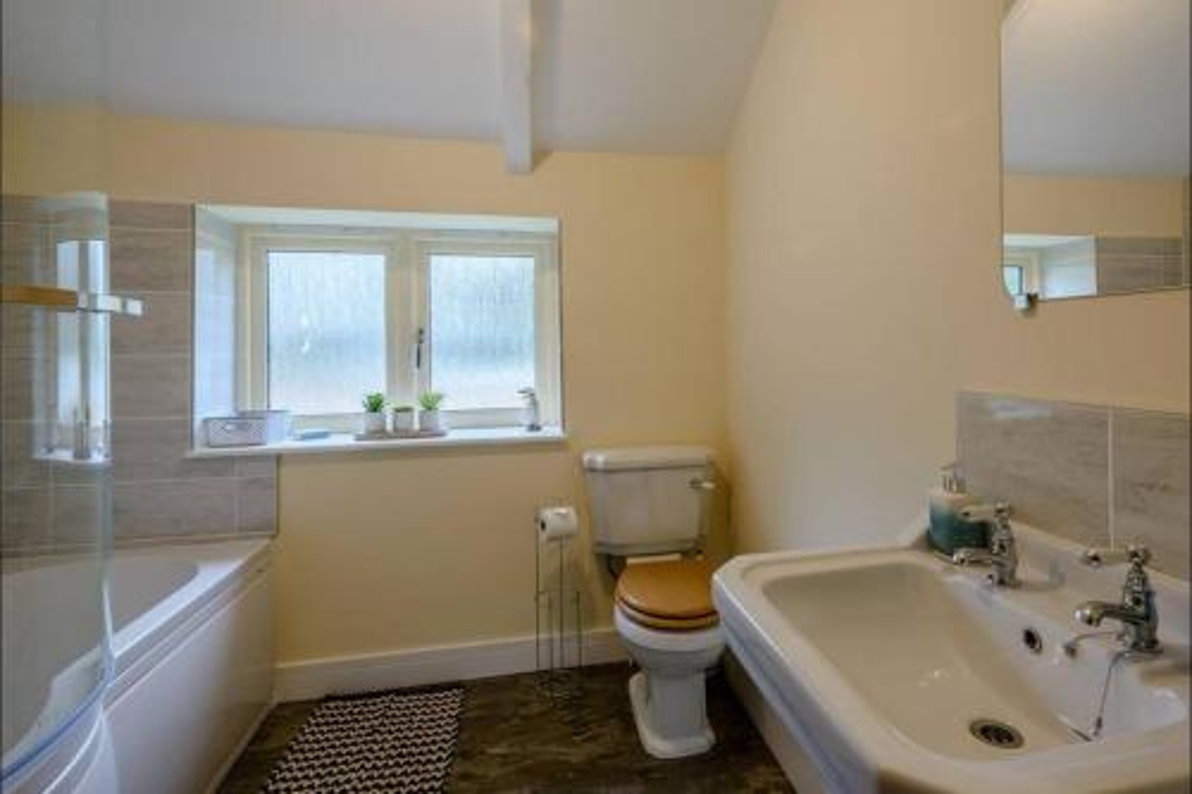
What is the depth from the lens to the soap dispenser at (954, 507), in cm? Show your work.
Edge pixels: (952, 463), (952, 554)
Real size across the view ≈ 15.8 cm
Size in the image = 554 - 463 = 91 px
Focal length ≈ 540 px
Distance from the camera = focal length × real size / size in the image = 540 × 15.8 / 91 = 93.8 cm
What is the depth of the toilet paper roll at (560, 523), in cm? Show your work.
Edge pixels: (537, 523), (578, 523)
Real size across the view ≈ 14.5 cm
Size in the image = 578 - 537 = 41 px
Distance from the camera = focal length × real size / size in the image = 540 × 14.5 / 41 = 191.0 cm
